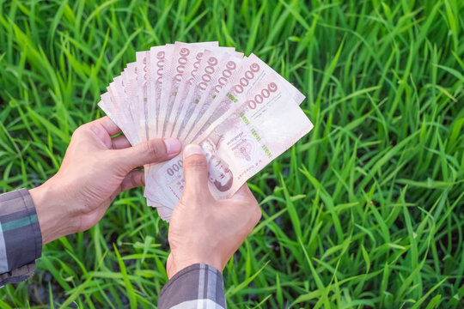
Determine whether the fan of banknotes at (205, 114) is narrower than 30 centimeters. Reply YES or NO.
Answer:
YES
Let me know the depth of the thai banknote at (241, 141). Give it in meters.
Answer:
approximately 0.603 meters
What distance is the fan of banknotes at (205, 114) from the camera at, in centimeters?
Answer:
approximately 60.7 centimeters
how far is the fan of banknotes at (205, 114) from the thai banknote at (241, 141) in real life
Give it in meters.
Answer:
approximately 0.040 meters
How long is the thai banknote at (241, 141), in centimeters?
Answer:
approximately 15.5 centimeters
